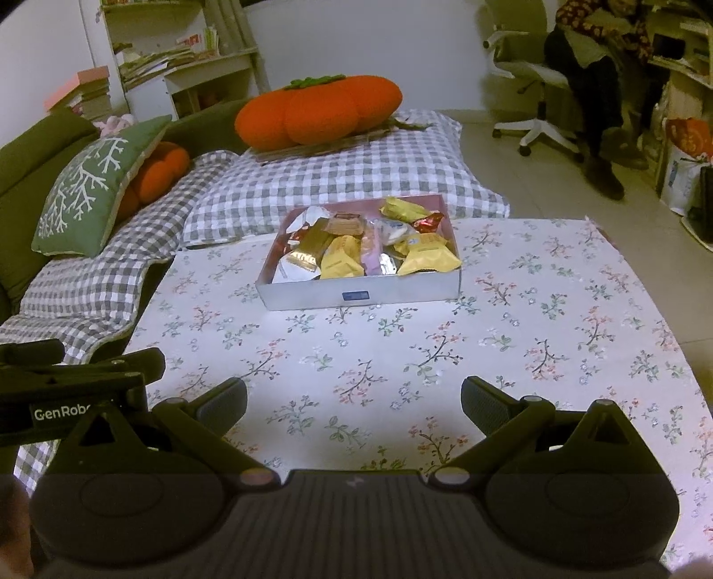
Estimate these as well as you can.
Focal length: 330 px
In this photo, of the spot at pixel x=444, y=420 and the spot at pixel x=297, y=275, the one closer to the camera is the spot at pixel x=444, y=420.
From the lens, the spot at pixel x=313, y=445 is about 11.6 inches away.
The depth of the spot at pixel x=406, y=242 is 16.2 inches.
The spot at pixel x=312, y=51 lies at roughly 67.7 inches from the camera.
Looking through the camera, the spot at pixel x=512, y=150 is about 60.2 inches away.
